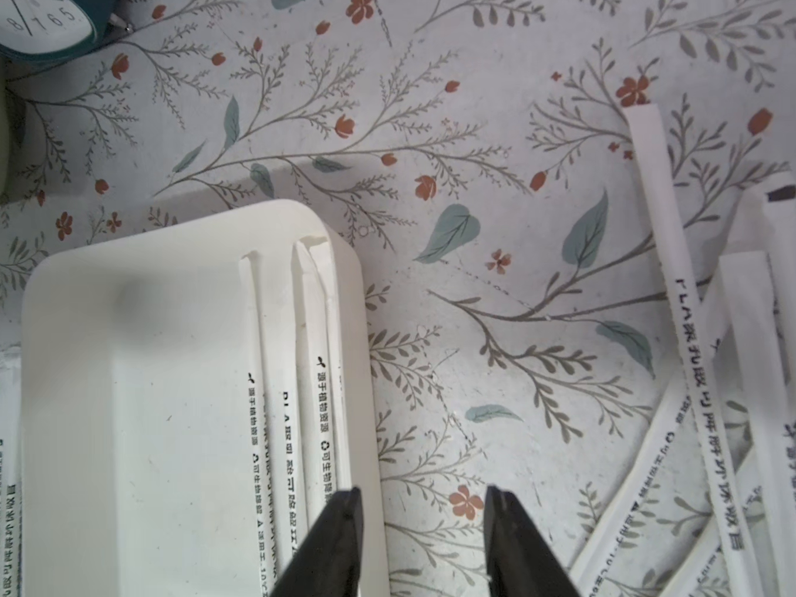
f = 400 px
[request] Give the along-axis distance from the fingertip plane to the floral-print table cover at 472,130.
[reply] 0.139 m.
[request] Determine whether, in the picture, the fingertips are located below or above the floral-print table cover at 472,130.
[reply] Below.
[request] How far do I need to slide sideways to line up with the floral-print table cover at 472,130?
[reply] 0.023 m to the right.
